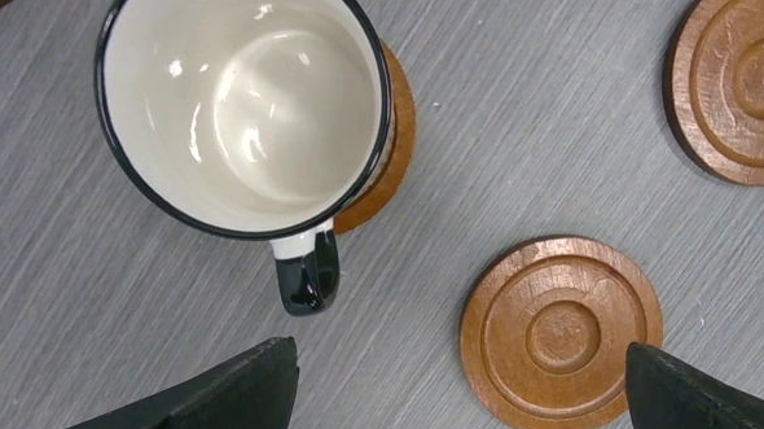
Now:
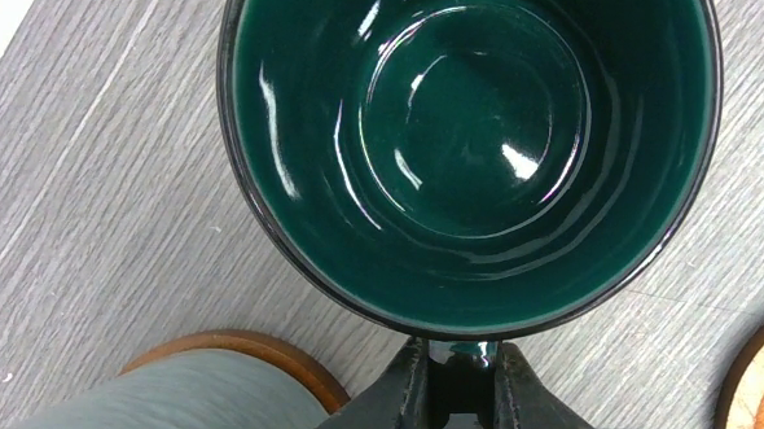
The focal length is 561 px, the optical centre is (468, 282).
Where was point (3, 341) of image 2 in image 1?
out of view
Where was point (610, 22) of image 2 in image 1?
out of view
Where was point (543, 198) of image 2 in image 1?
out of view
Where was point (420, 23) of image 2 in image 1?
out of view
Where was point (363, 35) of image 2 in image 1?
out of view
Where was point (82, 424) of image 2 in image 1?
out of view
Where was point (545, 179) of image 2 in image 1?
out of view
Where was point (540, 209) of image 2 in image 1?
out of view
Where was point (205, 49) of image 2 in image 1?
out of view
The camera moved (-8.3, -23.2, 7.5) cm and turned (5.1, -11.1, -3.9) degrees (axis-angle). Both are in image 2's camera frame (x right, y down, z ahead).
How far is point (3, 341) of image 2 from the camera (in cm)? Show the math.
In image 1: out of view, so can't triangulate
Depth by eye ≈ 22.2 cm
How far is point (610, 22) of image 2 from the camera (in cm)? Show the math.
In image 1: out of view, so can't triangulate
Depth by eye ≈ 11.6 cm
